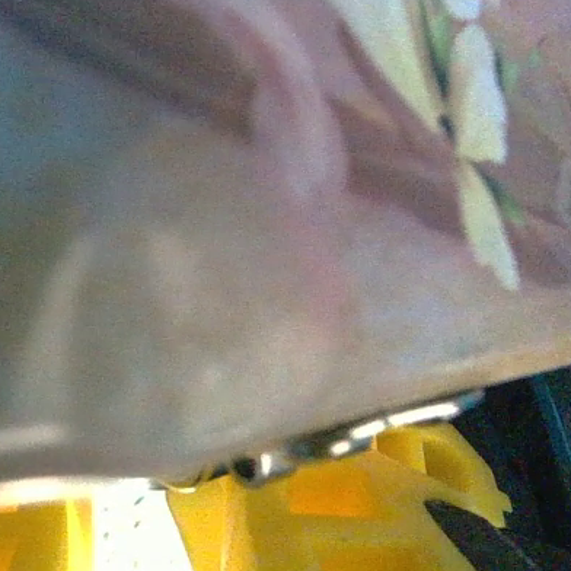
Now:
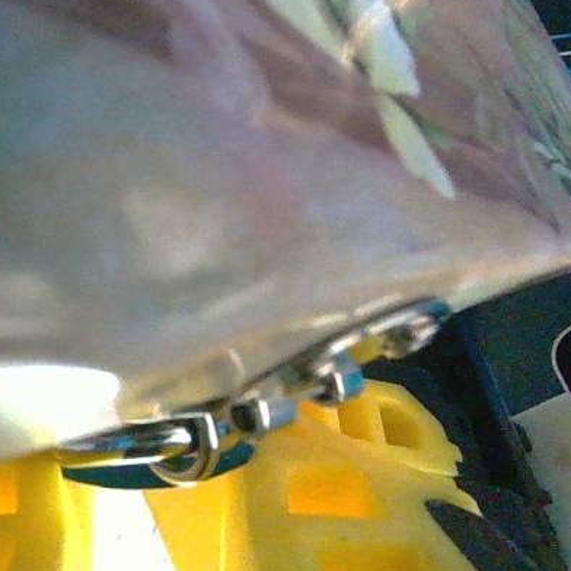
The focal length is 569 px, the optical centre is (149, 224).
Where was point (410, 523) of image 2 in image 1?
on the gripper
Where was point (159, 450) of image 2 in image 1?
moved
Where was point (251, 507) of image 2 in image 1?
on the gripper
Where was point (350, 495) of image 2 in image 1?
on the gripper
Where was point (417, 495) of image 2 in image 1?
on the gripper
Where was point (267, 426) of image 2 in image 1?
moved
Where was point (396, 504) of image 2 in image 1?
on the gripper
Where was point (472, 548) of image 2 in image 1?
on the gripper
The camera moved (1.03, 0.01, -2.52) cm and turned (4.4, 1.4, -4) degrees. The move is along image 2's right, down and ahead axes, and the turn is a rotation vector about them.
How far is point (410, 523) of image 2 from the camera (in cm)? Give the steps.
Same point in image 1: it moves with the camera, so can't triangulate
Estimated depth ~ 5.7 cm
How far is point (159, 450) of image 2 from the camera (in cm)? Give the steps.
Same point in image 1: it moved, so can't triangulate
Estimated depth ~ 6.6 cm
